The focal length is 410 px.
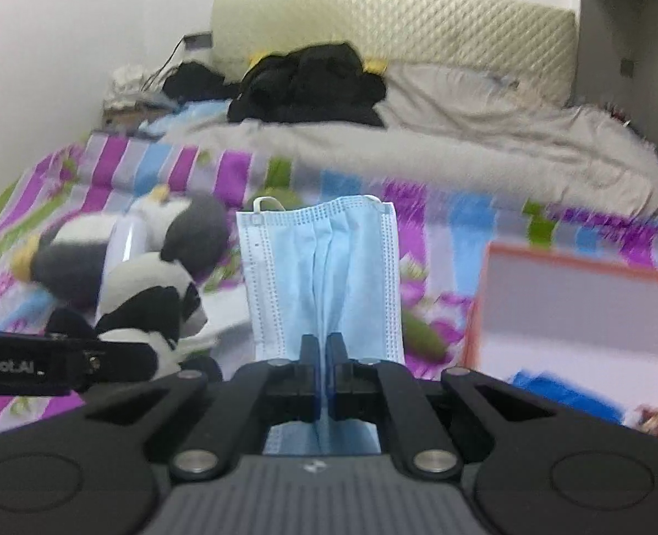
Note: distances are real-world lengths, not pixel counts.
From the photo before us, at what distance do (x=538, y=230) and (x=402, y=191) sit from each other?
9.81 inches

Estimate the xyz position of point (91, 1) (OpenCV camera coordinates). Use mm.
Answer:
(-1112, -1241, 1375)

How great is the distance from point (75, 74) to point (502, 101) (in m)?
1.74

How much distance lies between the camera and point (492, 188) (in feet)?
2.25

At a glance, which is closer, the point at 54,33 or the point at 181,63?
the point at 54,33

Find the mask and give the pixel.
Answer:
(319,268)

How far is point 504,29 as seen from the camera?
1.58 meters

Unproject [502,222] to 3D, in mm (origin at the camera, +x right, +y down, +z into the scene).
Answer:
(294, -75, 648)

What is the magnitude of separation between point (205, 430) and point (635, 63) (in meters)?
2.46

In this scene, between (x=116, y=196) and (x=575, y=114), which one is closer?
(x=116, y=196)

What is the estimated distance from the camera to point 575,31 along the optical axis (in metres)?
1.51

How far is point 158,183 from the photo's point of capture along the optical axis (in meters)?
0.79

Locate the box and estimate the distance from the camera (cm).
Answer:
(585, 323), 41.7 cm

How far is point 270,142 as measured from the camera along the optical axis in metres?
0.79

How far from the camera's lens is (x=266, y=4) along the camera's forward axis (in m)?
1.72

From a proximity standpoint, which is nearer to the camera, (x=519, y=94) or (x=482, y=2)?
(x=519, y=94)

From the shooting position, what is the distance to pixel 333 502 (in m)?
0.05

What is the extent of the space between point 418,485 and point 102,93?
84.43 inches

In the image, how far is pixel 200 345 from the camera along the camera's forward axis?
43.4 centimetres
